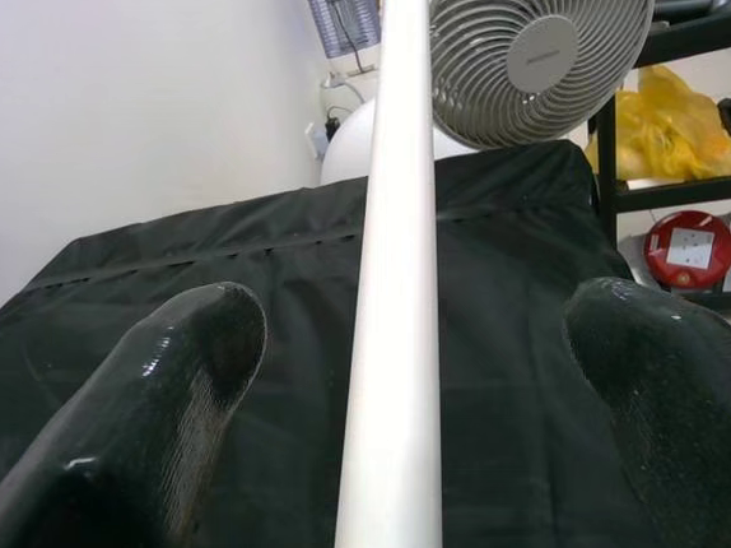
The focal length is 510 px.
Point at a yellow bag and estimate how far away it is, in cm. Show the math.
Position in the image: (671, 125)
Endpoints: (678, 77), (678, 179)
Apparent span = 179 - 77 = 102 px
True span ≈ 19.2 cm
Depth = focal length * true span / apparent span = 510 * 19.2 / 102 = 96.0 cm
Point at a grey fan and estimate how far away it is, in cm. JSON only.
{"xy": [545, 47], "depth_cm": 48.9}
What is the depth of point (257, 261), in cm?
47.0
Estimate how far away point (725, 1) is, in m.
0.79
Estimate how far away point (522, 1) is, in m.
0.46
